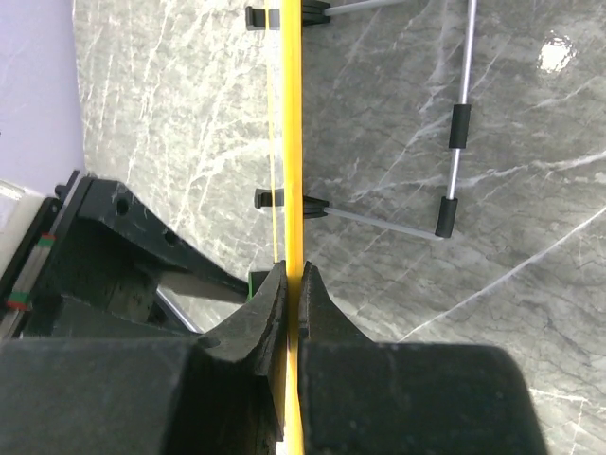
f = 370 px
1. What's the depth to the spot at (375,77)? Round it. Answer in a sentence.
In camera coordinates, the spot at (375,77) has a depth of 26 centimetres.
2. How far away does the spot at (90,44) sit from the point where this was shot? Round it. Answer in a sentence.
The spot at (90,44) appears at a camera distance of 55 centimetres.
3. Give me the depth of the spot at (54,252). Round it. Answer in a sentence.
The spot at (54,252) appears at a camera distance of 15 centimetres.
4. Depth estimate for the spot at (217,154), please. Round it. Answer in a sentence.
The camera sees the spot at (217,154) at a depth of 41 centimetres.
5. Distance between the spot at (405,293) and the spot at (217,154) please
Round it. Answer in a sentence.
The distance from the spot at (405,293) to the spot at (217,154) is 25 centimetres.
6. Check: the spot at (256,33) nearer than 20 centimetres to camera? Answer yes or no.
no
